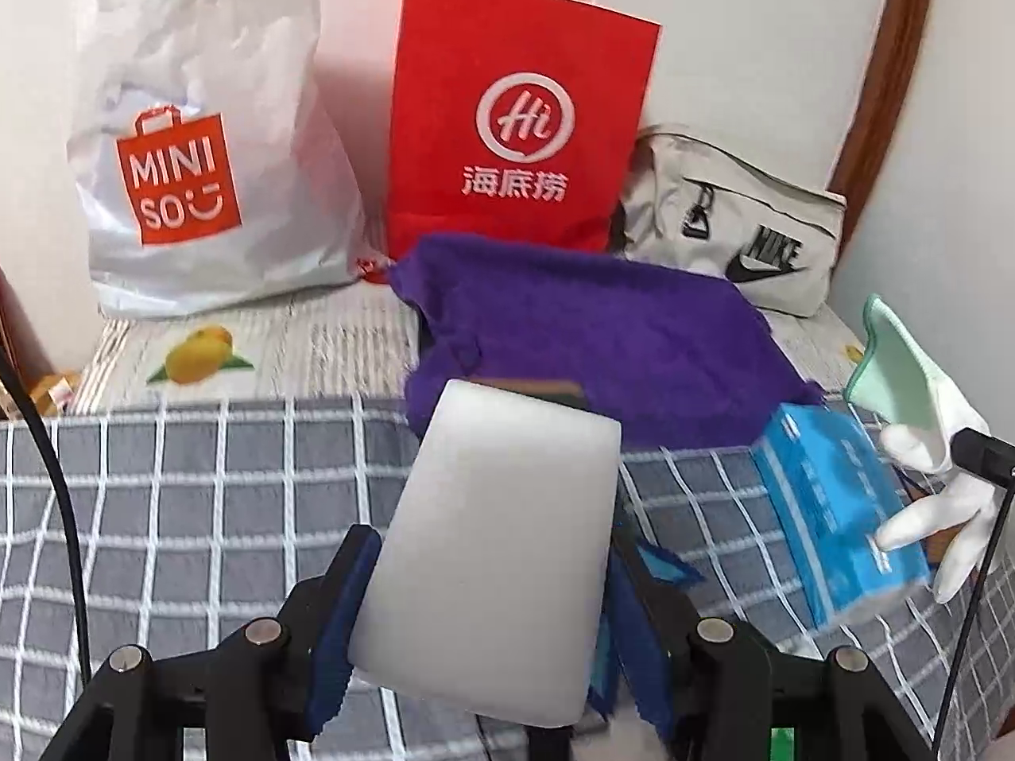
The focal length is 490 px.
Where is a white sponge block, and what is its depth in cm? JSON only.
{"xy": [479, 611], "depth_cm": 9.4}
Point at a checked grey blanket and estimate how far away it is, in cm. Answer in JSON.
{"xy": [201, 507], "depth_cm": 24.3}
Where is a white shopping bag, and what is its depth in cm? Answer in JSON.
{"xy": [215, 177], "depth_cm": 26.5}
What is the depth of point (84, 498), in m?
0.224
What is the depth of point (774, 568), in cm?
27.8
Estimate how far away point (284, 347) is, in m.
0.353
